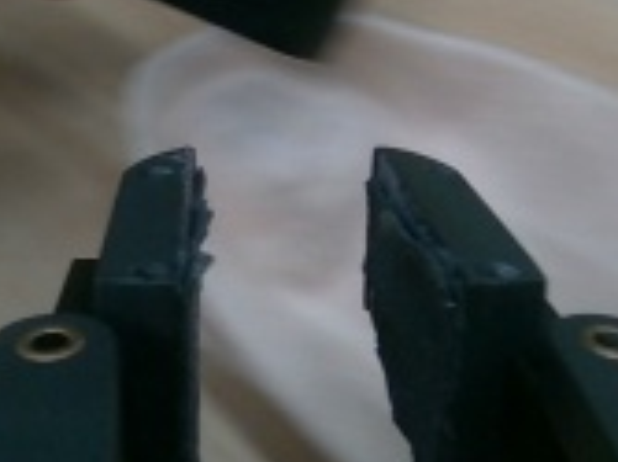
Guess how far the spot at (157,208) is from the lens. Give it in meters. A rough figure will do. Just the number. 0.08
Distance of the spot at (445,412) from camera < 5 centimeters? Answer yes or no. No
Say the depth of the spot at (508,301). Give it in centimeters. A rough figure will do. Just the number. 7
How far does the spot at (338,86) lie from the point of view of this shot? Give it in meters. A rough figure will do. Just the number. 0.18
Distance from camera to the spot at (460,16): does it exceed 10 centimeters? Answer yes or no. Yes
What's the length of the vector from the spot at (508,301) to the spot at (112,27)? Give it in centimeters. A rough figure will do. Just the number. 15
